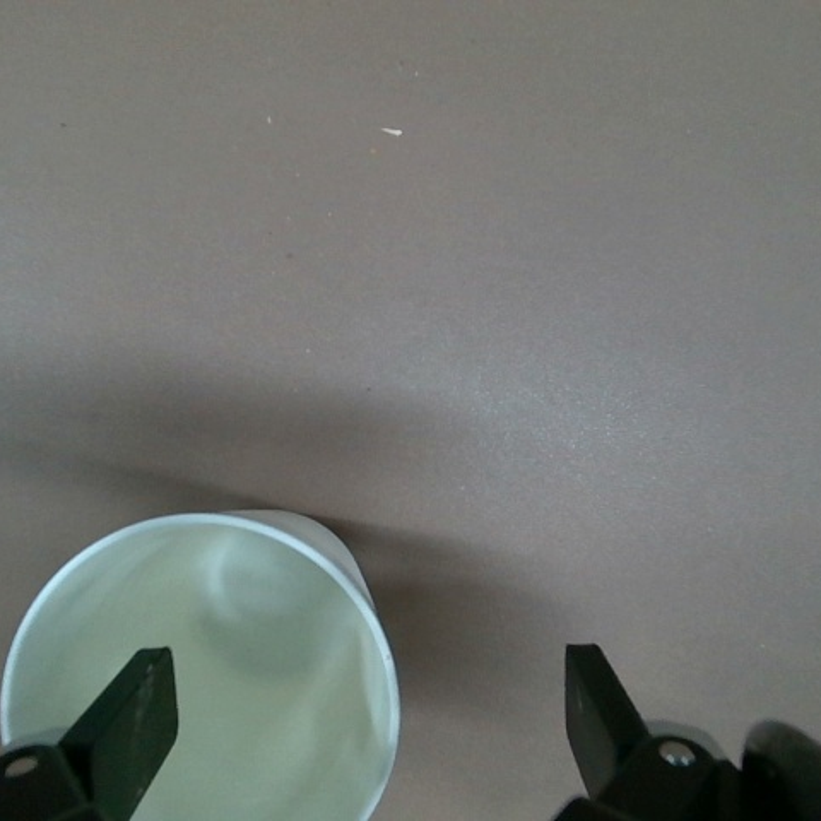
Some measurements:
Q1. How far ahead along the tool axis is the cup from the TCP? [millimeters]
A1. 42

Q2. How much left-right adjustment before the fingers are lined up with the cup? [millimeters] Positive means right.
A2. -37

